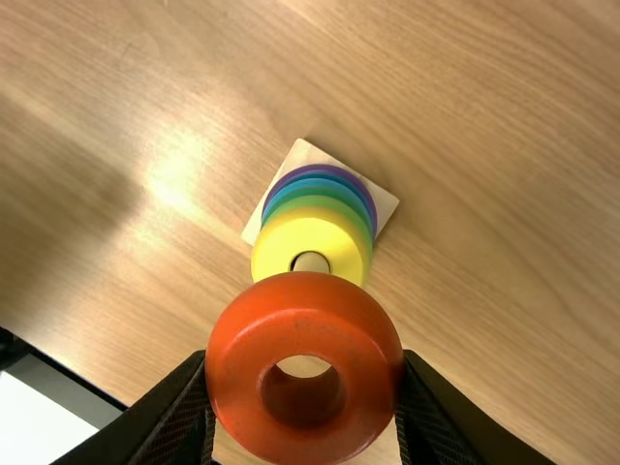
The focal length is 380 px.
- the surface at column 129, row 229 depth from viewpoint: 11.6 in
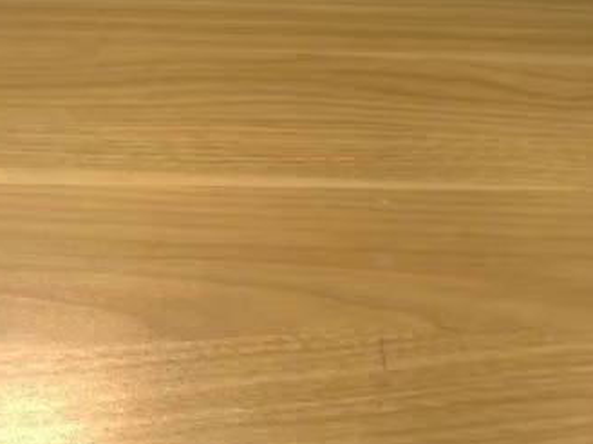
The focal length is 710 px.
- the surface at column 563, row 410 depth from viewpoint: 9.6 in
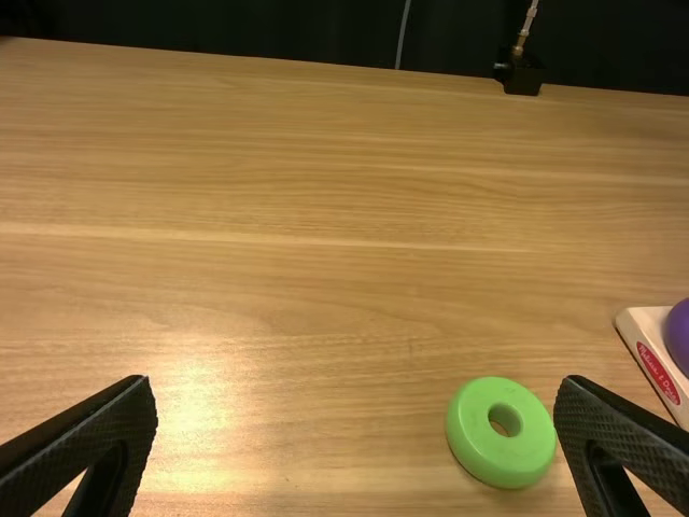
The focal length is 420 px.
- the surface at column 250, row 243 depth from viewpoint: 11.8 in
